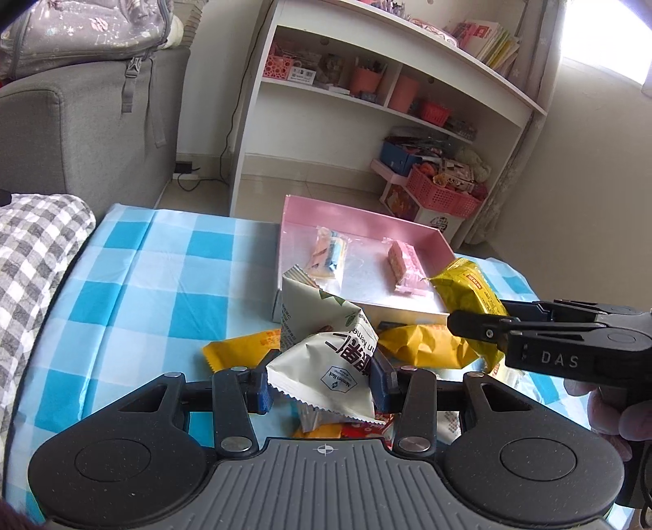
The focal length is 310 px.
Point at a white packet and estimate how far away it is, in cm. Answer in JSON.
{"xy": [326, 375], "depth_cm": 12.3}
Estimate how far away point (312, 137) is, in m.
1.19
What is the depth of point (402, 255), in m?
0.40
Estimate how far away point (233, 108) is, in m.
0.96
